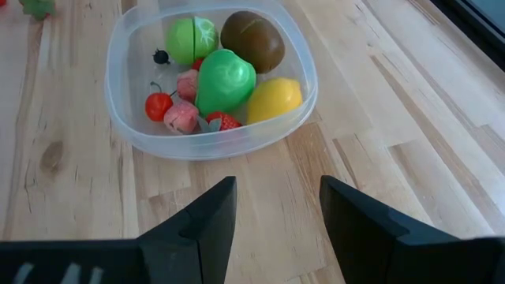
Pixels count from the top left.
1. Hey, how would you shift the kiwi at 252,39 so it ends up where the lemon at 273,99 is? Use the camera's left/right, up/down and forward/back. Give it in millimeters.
right 17 millimetres, down 57 millimetres and back 16 millimetres
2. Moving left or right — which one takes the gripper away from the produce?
right
